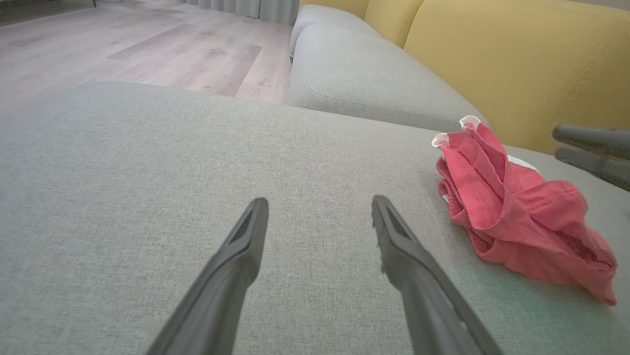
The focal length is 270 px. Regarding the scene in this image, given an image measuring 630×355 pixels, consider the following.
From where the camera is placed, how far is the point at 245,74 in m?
1.64

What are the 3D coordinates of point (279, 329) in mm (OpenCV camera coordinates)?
(-23, 99, 171)

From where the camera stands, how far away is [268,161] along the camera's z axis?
0.30 m

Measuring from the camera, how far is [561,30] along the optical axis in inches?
24.92

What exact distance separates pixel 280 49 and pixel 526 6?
193.1 centimetres

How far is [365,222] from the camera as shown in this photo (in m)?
0.25

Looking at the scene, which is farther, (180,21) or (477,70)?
(180,21)

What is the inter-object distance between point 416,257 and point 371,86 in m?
0.70

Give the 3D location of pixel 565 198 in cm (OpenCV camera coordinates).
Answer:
(21.0, 1.8, 21.3)

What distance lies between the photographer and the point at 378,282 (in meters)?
0.21

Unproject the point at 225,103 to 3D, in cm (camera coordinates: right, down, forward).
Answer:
(-13.6, -11.2, 41.1)

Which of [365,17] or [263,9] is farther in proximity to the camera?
[263,9]

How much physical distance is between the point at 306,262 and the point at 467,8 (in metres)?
1.26

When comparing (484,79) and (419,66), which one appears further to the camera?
(419,66)

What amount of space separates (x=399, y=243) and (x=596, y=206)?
494 millimetres

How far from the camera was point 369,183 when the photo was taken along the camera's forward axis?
29.8cm

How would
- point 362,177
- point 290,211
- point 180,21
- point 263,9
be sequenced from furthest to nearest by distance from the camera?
point 263,9
point 180,21
point 362,177
point 290,211

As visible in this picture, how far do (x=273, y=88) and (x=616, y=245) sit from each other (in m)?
1.51

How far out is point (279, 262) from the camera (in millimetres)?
204

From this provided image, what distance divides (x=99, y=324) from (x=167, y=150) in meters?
0.18

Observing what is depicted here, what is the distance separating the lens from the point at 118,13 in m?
2.27

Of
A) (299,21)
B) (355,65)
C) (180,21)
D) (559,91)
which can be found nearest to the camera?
(559,91)

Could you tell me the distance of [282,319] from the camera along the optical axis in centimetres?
17.6
